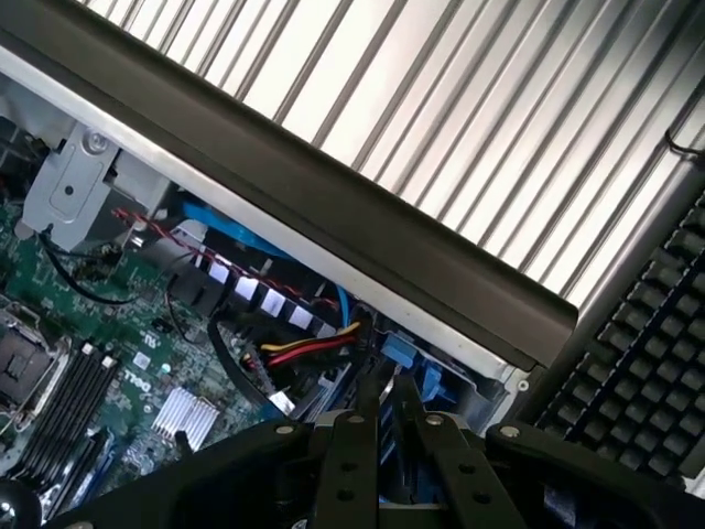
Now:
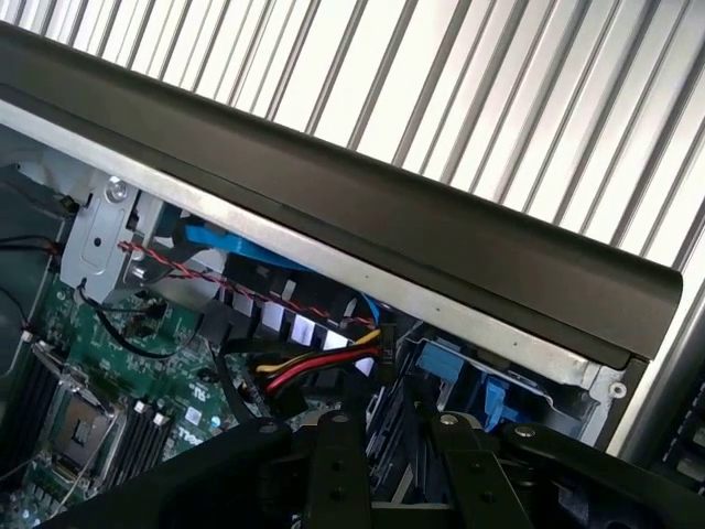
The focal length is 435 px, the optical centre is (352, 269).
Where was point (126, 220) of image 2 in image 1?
[103, 174]
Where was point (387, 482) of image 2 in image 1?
hidden
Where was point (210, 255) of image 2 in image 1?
[192, 224]
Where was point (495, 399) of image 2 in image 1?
[433, 380]
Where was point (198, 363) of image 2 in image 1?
[151, 312]
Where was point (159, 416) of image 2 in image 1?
[108, 359]
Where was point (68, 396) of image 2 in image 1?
[3, 330]
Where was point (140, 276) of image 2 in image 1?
[139, 244]
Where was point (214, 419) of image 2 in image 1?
[164, 366]
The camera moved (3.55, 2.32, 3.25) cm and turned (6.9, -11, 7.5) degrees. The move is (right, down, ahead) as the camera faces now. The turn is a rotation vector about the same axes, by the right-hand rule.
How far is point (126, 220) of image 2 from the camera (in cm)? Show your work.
Same point in image 1: (103, 174)
Lens distortion: small
Without the rotation = (103, 174) rotated by (-6.9, 11, -7.5) degrees = (201, 258)
Disparity in x = 201 − 126 = 75 px
Pixels from centre = 201 − 352 = -151 px
Depth = (focal length × move right − pixels from centre × move ahead) / disparity = (435 × 3.55 − (-151) × 3.25) / 75 = (1544.25 − (-490.75)) / 75 = 2035 / 75 = 27.1 cm
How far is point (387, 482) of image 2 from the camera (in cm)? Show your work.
Same point in image 1: hidden, so can't triangulate
Estimated depth ≈ 17.4 cm
